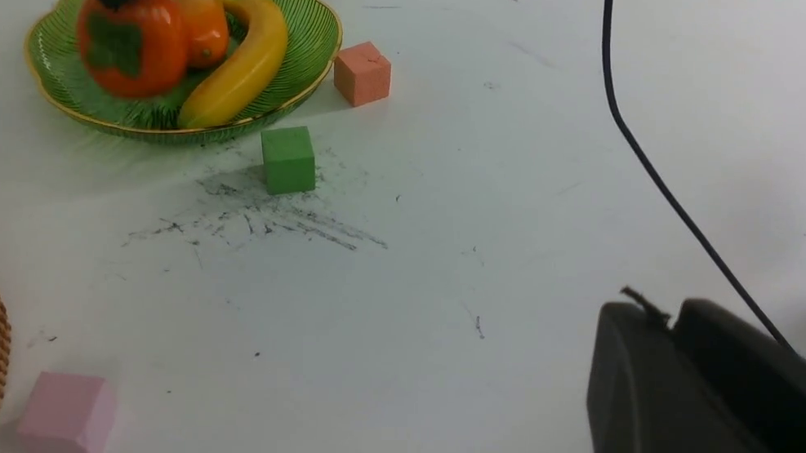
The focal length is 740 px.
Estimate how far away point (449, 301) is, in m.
0.491
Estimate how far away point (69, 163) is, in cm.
55.6
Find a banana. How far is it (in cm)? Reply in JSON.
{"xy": [228, 91], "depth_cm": 55.3}
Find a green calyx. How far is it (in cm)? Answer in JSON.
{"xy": [116, 39], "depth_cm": 55.2}
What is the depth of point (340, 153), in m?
0.580
